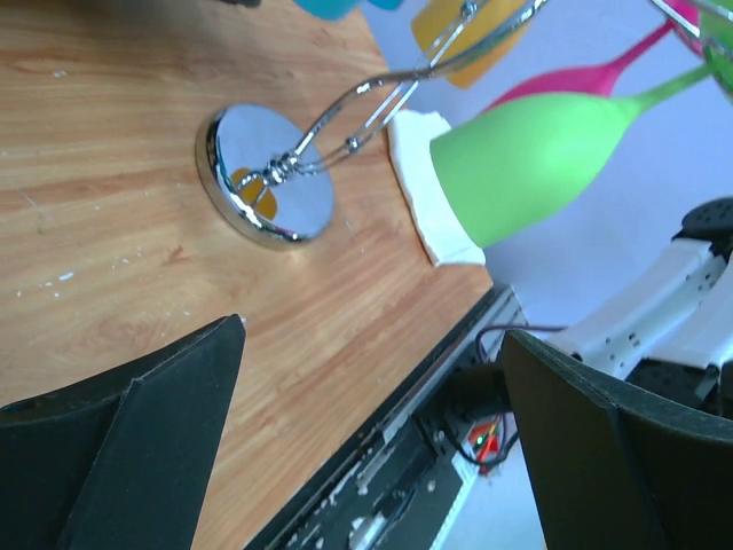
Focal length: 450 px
Where's the disc at 243,136 relative to the claw, left or right? -> left
What's the distance to the disc at 243,136 from the camera position (inches)? Round it. Digits only. -> 16
